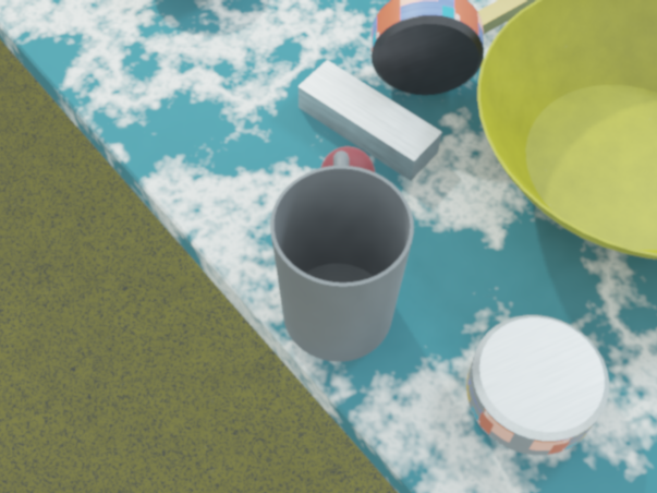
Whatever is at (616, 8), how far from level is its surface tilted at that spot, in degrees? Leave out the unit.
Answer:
58
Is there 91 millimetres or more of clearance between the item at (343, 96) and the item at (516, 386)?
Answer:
yes
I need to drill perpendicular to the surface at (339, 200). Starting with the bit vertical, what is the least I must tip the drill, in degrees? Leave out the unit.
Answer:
88
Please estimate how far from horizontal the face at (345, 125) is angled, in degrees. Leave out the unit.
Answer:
90
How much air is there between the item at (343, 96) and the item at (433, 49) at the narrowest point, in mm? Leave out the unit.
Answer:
14
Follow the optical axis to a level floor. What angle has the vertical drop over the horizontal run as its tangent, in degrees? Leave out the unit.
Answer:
58
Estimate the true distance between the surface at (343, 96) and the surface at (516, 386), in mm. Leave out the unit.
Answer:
263
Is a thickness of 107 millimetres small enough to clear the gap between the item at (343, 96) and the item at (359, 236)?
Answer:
no
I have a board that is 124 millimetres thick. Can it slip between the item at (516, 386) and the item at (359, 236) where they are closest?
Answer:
no
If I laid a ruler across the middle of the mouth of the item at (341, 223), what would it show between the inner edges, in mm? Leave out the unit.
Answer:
80
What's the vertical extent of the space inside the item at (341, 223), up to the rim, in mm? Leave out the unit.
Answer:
106
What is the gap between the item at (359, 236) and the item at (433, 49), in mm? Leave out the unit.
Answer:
118
